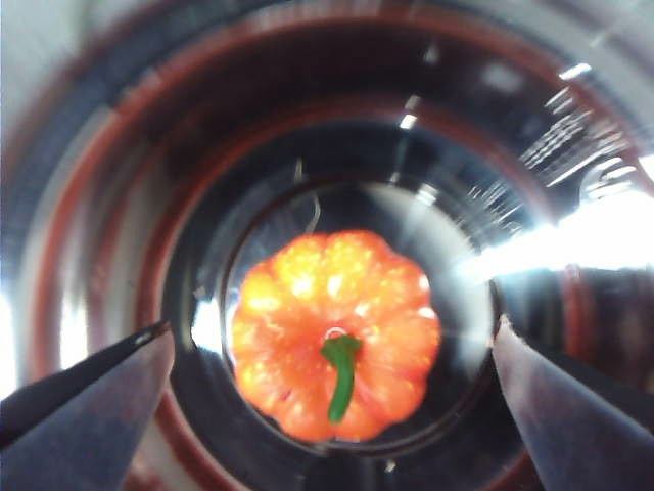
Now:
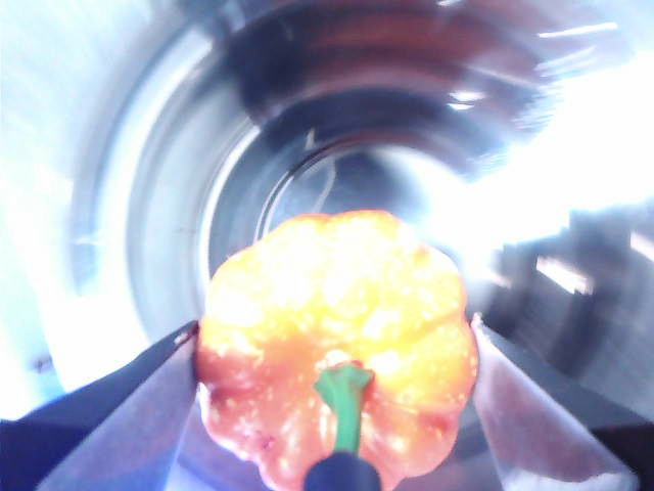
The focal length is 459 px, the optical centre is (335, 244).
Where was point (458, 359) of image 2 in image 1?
moved
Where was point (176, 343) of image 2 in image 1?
on the gripper
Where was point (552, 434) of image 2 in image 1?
on the gripper
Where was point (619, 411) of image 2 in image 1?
on the gripper
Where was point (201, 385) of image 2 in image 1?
moved
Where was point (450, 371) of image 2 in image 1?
moved
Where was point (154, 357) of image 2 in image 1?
on the gripper
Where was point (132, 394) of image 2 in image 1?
on the gripper
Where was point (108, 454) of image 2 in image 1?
on the gripper
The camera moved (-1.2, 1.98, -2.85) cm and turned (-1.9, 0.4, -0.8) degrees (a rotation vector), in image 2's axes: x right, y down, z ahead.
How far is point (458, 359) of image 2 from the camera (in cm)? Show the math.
Match in image 1: it moved, so can't triangulate
Depth ≈ 12.3 cm
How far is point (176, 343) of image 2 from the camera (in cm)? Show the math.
Match in image 1: it moves with the camera, so can't triangulate
Depth ≈ 12.1 cm
